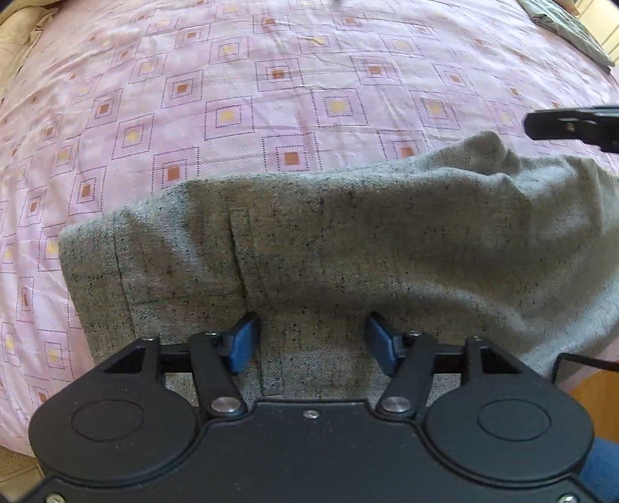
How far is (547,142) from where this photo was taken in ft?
0.68

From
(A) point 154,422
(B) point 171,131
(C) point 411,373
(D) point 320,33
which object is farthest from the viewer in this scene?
(D) point 320,33

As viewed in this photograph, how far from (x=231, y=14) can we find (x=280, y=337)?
0.32 m

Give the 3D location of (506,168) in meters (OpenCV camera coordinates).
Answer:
(0.127, -0.056, 0.151)

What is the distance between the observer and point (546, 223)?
0.12 m

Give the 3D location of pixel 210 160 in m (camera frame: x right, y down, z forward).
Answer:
(-0.071, -0.065, 0.183)

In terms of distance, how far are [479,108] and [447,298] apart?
0.633 feet

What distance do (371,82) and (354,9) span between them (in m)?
0.13

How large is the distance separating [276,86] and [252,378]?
208 millimetres

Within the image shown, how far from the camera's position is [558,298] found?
135 mm

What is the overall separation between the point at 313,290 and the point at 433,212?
2.74 inches

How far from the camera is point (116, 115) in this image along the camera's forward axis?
7.50 inches

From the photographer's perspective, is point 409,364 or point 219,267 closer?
point 409,364

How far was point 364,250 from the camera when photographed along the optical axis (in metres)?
0.13

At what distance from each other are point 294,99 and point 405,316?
0.563ft

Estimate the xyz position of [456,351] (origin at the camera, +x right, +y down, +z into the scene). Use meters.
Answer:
(0.051, 0.034, 0.089)

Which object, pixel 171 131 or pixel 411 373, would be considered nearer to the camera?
pixel 411 373

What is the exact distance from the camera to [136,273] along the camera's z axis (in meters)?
0.13

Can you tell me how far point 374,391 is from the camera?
140 millimetres

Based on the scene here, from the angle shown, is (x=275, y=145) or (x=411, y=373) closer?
(x=411, y=373)

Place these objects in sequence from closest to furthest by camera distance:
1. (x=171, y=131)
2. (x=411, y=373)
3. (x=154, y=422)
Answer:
(x=154, y=422) < (x=411, y=373) < (x=171, y=131)

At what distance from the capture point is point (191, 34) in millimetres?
215

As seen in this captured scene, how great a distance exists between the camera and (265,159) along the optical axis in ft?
0.61
